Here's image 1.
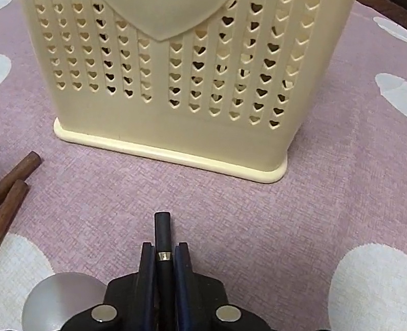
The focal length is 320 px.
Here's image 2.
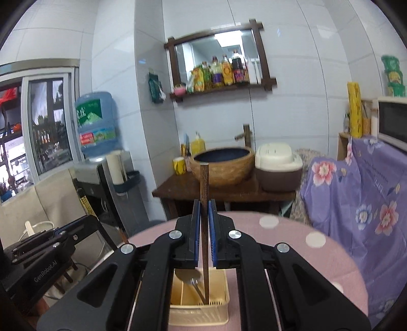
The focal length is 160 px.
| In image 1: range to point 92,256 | 4.9 inches |
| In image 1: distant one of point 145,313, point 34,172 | point 34,172 |
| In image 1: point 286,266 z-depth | 5.2 inches |
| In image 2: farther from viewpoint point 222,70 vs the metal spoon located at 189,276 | point 222,70 |
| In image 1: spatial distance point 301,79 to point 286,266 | 3.1 inches |
